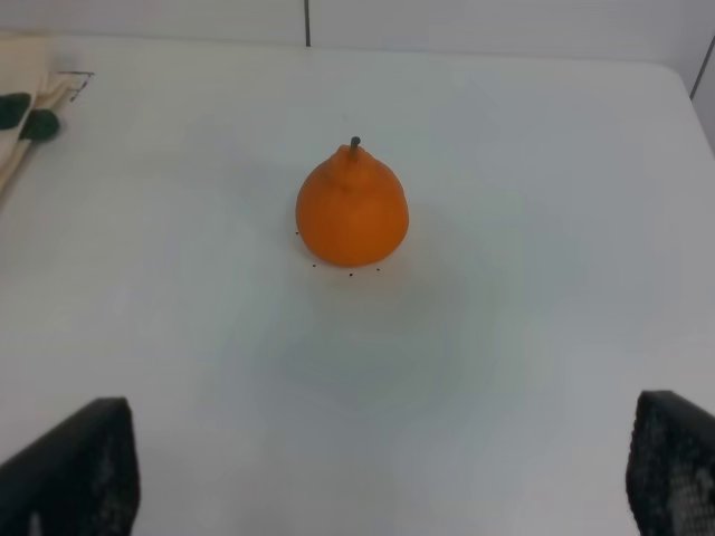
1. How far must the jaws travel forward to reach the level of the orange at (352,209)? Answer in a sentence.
Counting only the direction the gripper points, the orange at (352,209) is ahead of the jaw tips by 323 millimeters.
